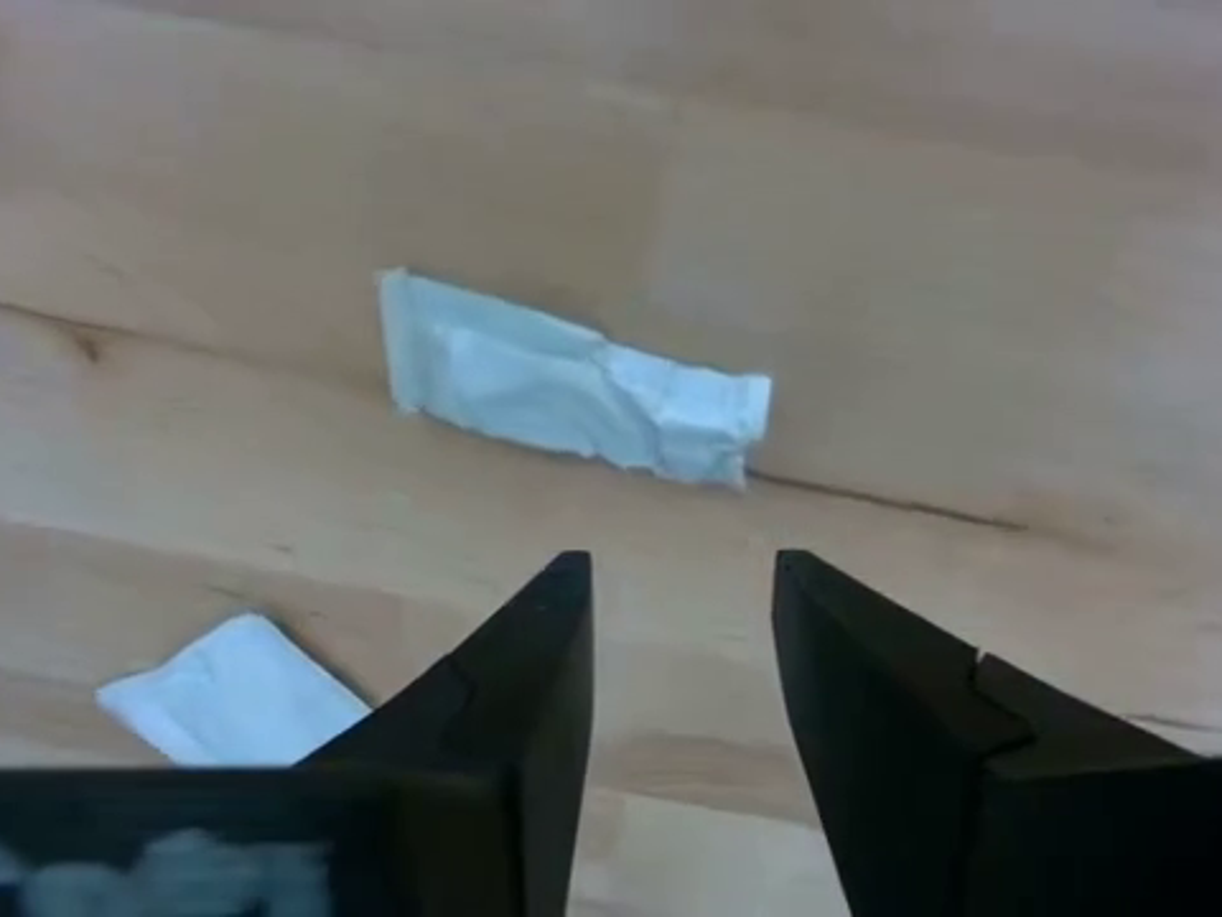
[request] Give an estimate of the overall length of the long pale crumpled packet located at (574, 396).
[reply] 56 millimetres
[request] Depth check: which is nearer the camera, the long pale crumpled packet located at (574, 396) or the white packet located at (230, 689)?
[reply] the long pale crumpled packet
